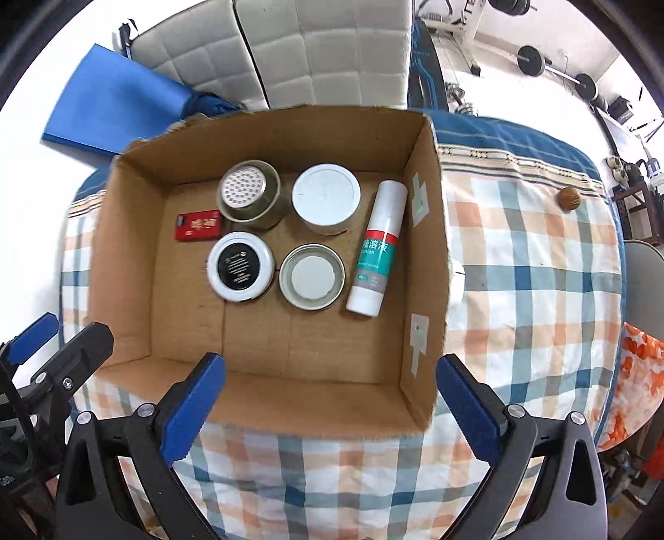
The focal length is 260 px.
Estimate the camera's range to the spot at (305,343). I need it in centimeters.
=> 26 cm.
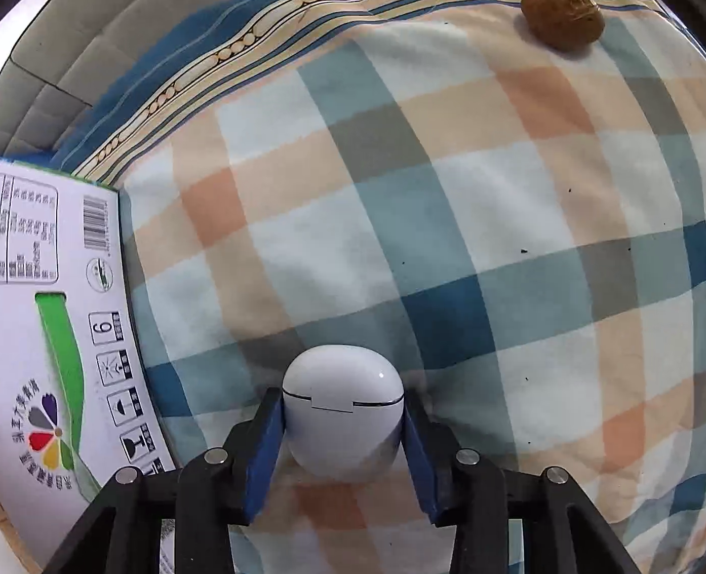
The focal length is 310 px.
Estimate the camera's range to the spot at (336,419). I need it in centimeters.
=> 9 cm.
